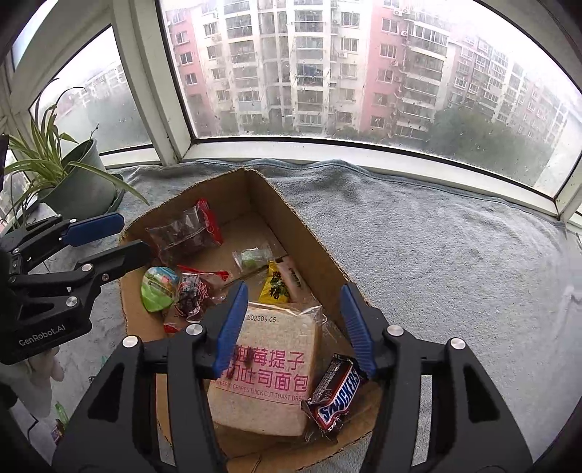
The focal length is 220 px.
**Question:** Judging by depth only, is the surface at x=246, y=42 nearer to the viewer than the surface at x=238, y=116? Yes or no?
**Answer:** Yes.

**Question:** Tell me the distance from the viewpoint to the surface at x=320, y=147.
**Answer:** 12.6 in.

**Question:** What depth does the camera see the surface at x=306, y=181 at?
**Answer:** 11.7 in.

